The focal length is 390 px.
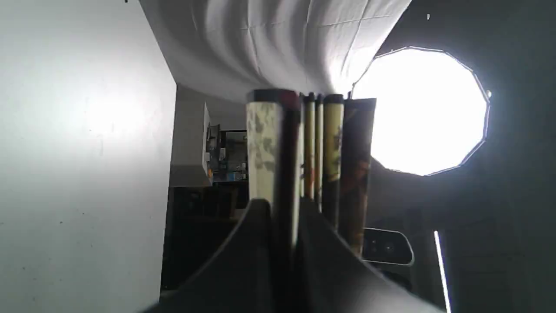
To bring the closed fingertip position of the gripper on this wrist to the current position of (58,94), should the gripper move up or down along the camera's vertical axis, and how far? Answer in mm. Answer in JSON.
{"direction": "up", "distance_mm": 58}

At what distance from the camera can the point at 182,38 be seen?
5.889 ft

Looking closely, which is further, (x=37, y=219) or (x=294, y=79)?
(x=294, y=79)

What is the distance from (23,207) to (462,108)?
10.154 feet

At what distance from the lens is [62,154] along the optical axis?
0.290m

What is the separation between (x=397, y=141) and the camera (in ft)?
10.211

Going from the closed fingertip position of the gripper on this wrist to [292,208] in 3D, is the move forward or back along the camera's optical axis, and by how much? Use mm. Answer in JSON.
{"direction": "back", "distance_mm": 23}

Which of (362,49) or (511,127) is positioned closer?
(362,49)

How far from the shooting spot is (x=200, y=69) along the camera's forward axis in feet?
6.700

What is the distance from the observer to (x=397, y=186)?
4452mm

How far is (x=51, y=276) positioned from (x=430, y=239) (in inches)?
178.52

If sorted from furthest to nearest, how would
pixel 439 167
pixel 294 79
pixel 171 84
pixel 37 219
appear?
pixel 439 167 > pixel 294 79 > pixel 171 84 > pixel 37 219

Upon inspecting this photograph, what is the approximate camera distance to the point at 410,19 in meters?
3.928

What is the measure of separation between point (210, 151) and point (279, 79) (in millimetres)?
672

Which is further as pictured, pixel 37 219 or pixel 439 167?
pixel 439 167

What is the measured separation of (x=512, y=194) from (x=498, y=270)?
701 millimetres

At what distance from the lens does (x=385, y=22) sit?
2.038m

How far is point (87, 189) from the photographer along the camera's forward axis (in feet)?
1.091

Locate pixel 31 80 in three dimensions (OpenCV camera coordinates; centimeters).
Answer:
(-15.4, -3.4, 25.1)

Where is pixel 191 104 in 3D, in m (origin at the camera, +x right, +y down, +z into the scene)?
(-0.454, -0.162, 2.172)

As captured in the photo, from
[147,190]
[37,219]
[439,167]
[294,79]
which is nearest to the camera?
[37,219]

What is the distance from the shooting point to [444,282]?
160.47 inches

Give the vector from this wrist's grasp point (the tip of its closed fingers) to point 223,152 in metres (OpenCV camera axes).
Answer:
(-0.394, 0.119, 2.969)

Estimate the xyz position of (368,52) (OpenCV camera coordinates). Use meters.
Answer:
(0.565, -0.485, 2.343)

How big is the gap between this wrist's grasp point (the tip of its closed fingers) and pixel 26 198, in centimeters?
19.9

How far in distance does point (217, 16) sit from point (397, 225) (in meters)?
3.718

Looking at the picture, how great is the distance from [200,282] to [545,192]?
364.2 cm
